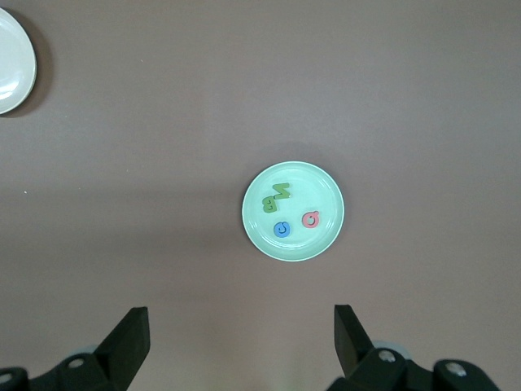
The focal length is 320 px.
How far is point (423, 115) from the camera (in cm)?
60.5
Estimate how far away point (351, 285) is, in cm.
65.6
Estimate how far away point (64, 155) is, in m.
0.616
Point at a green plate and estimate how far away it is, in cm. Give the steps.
Pixel: (294, 203)
Opposite edges: (242, 211), (343, 211)
Size in pixels = 343 - 242 = 101 px
Actual size: about 19.8 cm
Depth = focal length * actual size / size in pixels = 320 * 19.8 / 101 = 62.7 cm
